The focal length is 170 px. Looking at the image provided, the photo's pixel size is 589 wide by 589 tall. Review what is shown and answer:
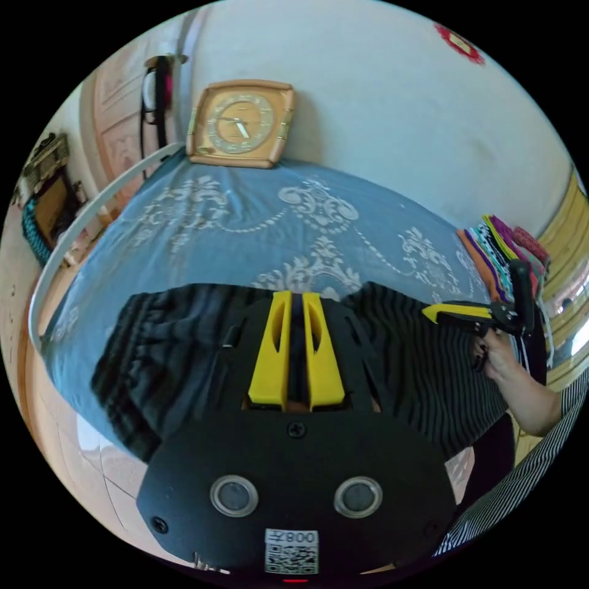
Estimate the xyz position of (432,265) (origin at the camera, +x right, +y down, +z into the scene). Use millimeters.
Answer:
(502, -125, 512)

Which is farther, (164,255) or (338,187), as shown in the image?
(338,187)

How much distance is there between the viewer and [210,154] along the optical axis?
0.531 m

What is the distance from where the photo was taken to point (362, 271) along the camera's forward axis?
41.5 cm

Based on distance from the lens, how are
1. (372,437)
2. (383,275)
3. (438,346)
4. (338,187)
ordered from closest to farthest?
(372,437), (438,346), (383,275), (338,187)

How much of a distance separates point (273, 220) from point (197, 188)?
0.322m

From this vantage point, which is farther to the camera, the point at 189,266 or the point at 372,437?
the point at 189,266

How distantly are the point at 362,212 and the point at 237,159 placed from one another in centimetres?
55.1

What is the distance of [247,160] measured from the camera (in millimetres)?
557

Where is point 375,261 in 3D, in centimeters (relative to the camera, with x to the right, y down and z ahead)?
(22.2, -10.6, 44.5)

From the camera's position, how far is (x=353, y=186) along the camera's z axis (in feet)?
2.106

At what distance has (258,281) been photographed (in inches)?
13.52

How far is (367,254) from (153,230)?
599 mm

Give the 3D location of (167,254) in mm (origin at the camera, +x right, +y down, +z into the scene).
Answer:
(-300, -105, 330)

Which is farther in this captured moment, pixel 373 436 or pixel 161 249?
pixel 161 249

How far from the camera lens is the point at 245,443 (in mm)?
43

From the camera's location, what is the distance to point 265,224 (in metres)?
0.426

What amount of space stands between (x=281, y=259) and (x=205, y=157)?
0.638 m

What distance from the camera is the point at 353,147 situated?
602 millimetres

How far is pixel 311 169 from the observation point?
0.647m

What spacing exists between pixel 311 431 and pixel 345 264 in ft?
1.337

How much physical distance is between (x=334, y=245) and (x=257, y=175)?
42.4 centimetres

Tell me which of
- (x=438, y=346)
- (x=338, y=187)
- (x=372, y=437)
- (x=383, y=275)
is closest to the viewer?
(x=372, y=437)
